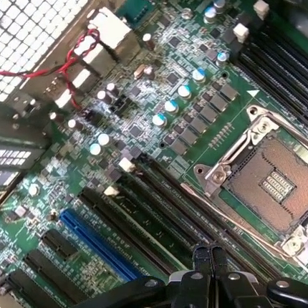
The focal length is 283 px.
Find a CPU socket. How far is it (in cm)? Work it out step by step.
Position in the image: (277, 185)
Edge pixels: (252, 210), (298, 157)
Span in pixels = sqrt((298 - 252)^2 + (210 - 157)^2) = 70 px
True span: about 4.8 cm
Depth = focal length * true span / span in pixels = 283 * 4.8 / 70 = 19.4 cm
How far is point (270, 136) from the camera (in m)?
0.193
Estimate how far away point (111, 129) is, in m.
0.204
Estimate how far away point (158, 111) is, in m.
0.202
